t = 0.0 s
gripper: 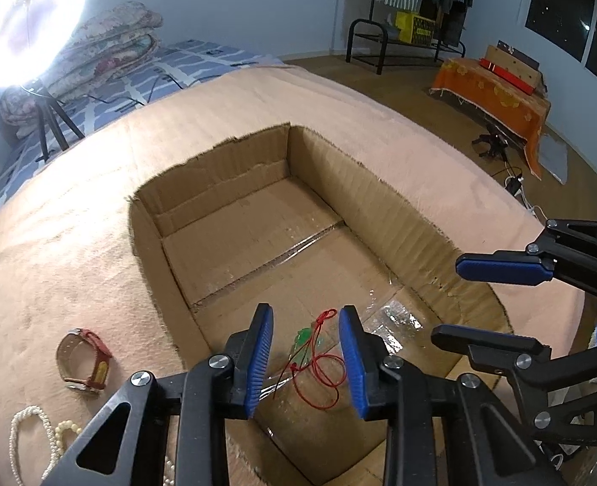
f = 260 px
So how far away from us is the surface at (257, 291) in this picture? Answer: 0.195 m.
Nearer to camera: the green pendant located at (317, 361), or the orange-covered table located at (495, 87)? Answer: The green pendant.
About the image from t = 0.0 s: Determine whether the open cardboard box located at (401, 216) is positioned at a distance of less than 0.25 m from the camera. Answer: Yes.
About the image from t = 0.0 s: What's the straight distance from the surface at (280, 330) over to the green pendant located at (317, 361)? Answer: 0.034 m.
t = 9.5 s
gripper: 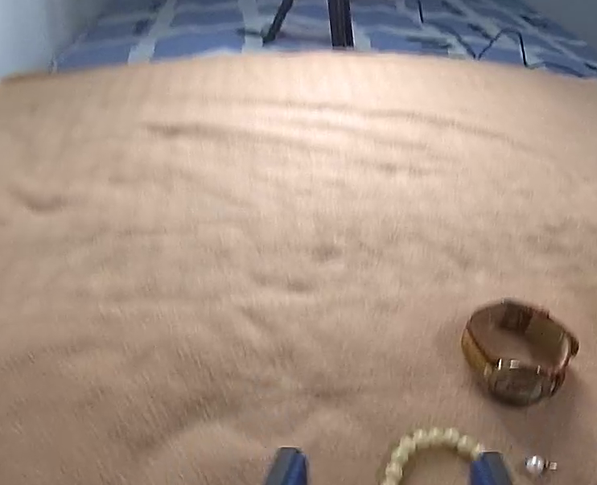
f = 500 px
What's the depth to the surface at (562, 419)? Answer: 0.215 m.
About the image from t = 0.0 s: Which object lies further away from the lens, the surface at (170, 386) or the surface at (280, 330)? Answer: The surface at (280, 330).
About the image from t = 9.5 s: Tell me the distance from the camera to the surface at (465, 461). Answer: 0.201 m.
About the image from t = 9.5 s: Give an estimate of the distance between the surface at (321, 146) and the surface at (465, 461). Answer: 0.274 m.
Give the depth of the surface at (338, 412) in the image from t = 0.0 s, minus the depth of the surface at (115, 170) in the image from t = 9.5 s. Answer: -0.224 m.
